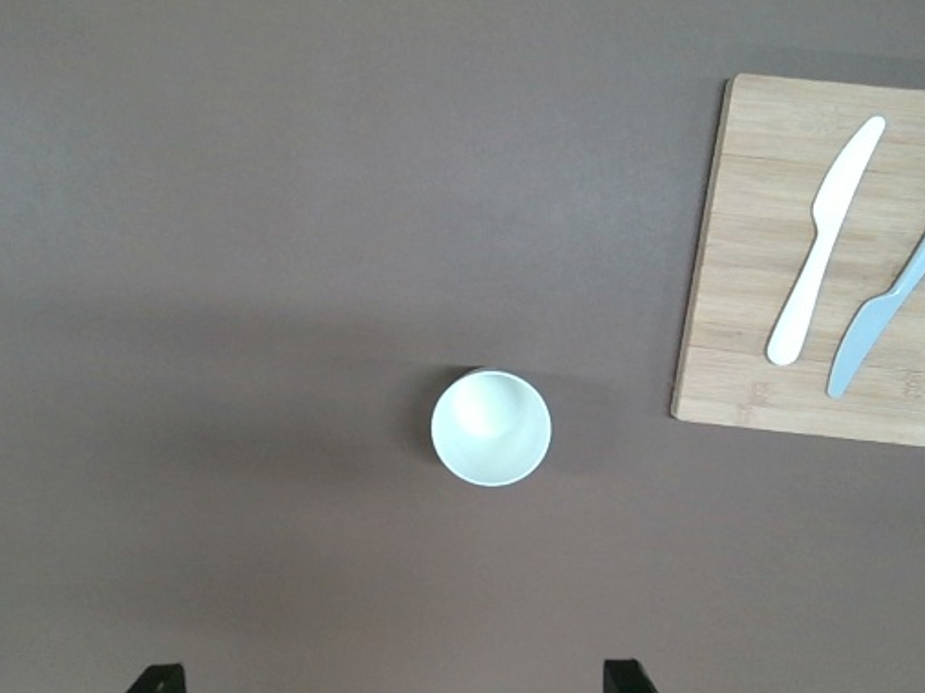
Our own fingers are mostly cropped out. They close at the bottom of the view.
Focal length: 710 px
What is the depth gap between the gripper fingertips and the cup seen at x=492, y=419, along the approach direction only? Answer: 0.362 m
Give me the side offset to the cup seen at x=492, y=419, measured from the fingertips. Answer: right by 0.052 m
